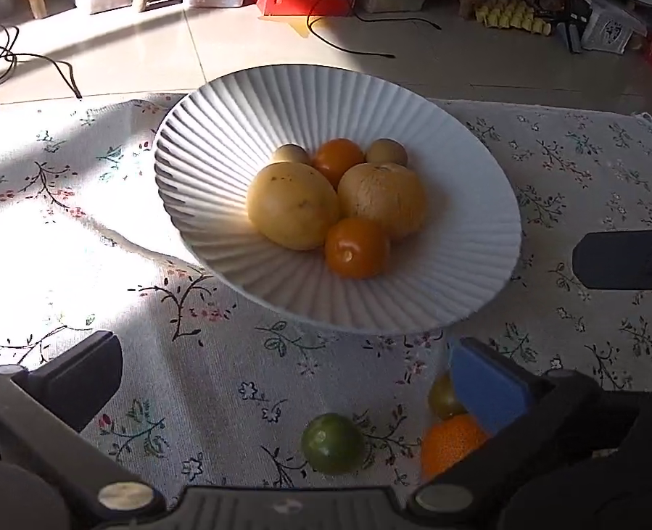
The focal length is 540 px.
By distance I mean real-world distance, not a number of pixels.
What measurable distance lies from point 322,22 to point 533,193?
3.064 ft

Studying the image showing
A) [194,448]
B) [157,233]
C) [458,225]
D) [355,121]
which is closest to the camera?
[194,448]

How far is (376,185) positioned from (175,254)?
0.11 meters

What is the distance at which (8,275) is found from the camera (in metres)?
0.23

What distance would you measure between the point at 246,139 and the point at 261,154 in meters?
0.01

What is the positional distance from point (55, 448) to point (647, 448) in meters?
0.09

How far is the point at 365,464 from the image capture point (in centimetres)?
23.0

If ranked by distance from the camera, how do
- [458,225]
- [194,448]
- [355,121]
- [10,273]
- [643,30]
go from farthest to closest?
[643,30]
[355,121]
[458,225]
[10,273]
[194,448]

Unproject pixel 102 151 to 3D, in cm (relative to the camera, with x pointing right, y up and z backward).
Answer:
(-13.5, 6.7, -30.2)

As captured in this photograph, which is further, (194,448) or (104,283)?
(104,283)

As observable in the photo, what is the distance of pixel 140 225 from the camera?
0.894 feet

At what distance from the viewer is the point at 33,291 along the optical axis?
235mm

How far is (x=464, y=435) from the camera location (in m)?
0.22

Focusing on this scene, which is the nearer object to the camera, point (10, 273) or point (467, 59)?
point (10, 273)

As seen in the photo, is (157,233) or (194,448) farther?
(157,233)

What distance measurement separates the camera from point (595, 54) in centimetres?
147.4

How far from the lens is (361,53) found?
109.7 cm

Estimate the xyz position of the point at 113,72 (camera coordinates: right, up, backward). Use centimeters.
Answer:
(-38.3, 34.6, -88.0)

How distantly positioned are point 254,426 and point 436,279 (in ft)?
0.38

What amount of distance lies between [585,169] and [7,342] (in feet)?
1.45

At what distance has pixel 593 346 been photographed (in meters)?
0.30

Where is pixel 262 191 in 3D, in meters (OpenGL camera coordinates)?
(-0.031, 0.036, -0.264)

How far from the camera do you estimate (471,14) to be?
4.473 ft
